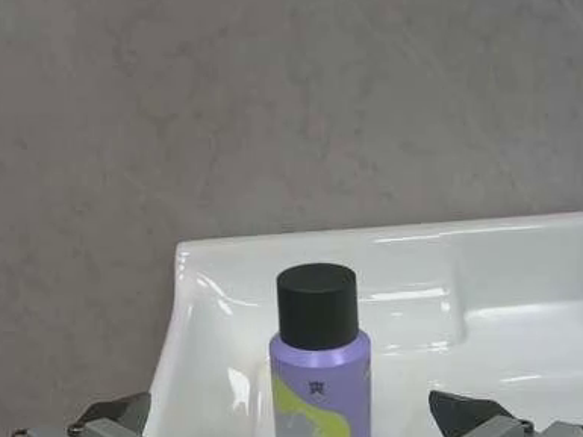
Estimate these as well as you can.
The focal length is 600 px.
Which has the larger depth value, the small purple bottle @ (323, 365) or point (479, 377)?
point (479, 377)
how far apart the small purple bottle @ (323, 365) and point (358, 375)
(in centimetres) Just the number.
1.6
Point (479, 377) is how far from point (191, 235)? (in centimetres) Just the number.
23.7
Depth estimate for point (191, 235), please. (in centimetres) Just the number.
47.3
